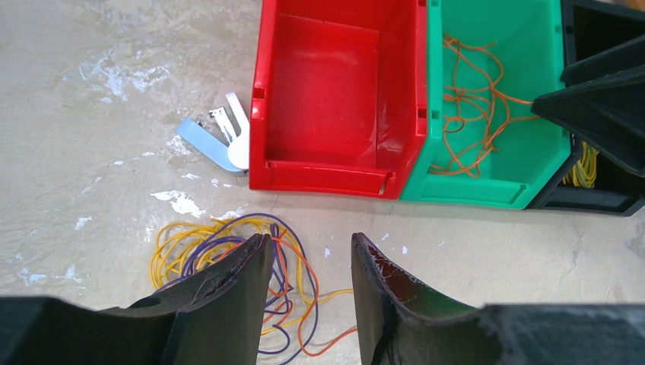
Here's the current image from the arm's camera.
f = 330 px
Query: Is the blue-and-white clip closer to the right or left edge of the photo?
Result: left
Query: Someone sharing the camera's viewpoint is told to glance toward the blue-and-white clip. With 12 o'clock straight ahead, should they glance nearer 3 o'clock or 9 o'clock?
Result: 9 o'clock
